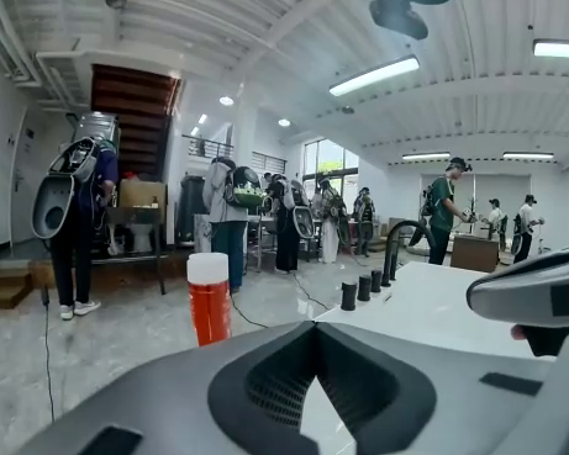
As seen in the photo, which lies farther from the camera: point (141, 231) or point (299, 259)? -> Point (299, 259).
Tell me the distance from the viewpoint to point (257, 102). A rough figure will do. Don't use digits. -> Two hundred sixty-two centimetres.
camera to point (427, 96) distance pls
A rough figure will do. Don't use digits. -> Two hundred centimetres.
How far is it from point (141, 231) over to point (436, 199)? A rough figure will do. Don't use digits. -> Three hundred fifty-seven centimetres.
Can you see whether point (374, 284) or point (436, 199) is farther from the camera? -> Point (436, 199).
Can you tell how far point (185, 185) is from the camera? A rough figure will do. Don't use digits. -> Two hundred forty-nine centimetres.
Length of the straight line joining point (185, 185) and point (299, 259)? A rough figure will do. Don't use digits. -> Two hundred twenty-eight centimetres.
